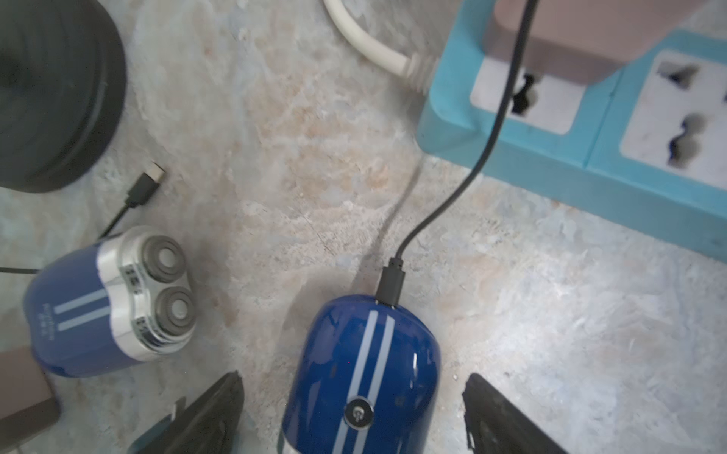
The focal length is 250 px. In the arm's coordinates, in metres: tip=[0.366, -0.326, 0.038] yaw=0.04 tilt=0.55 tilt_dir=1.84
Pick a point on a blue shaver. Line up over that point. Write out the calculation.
Blue shaver: at (366, 353)
Going straight down, the gripper lands at: (352, 382)
Error right in the image: about 0.006 m
Error up in the image: about 0.014 m
Image right, in the arm's axes = (cos(yaw), sin(yaw)) = (cos(0.04), sin(0.04)) = (0.999, 0.040)
Image up, in the arm's axes = (-sin(yaw), cos(yaw)) = (-0.040, 0.999)
Move = error right * image right + error up * image up = 0.006 * (0.999, 0.040) + 0.014 * (-0.040, 0.999) = (0.005, 0.014) m
New position = tip + move = (0.366, -0.326) + (0.005, 0.014) = (0.371, -0.312) m
Distance to move = sqrt(0.005^2 + 0.014^2) = 0.015 m
Lined up already (within 0.02 m)? 0.015 < 0.02, so yes
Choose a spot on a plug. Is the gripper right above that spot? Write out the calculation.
Plug: at (390, 283)
Going straight down, the gripper lands at: (352, 382)
Error right in the image: about 0.014 m
Error up in the image: about 0.034 m
Image right, in the arm's axes = (cos(yaw), sin(yaw)) = (cos(0.04), sin(0.04)) = (0.999, 0.040)
Image up, in the arm's axes = (-sin(yaw), cos(yaw)) = (-0.040, 0.999)
Move = error right * image right + error up * image up = 0.014 * (0.999, 0.040) + 0.034 * (-0.040, 0.999) = (0.013, 0.035) m
New position = tip + move = (0.366, -0.326) + (0.013, 0.035) = (0.379, -0.291) m
Distance to move = sqrt(0.013^2 + 0.035^2) = 0.037 m
Lined up (within 0.02 m)? 0.037 >= 0.02, so no
